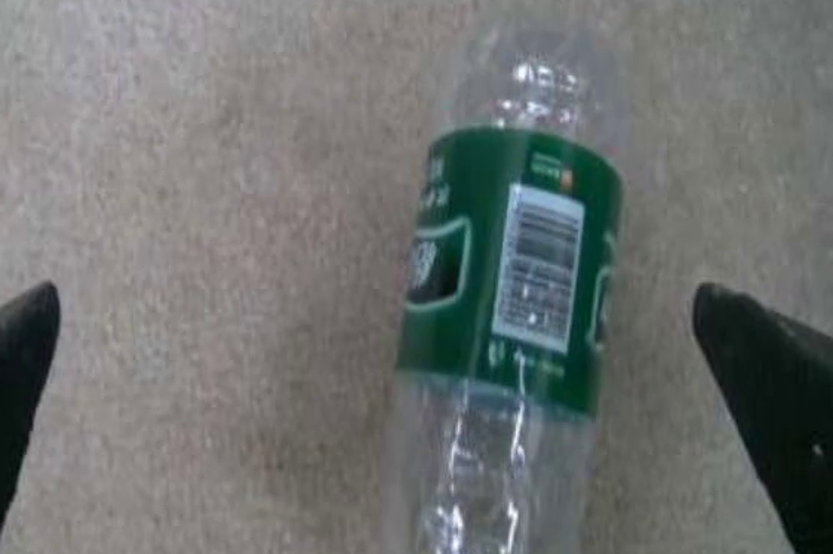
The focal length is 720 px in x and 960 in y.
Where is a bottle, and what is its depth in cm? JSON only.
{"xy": [516, 228], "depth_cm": 19.0}
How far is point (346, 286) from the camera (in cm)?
25.8
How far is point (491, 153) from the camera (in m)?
0.20
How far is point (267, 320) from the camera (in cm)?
25.5
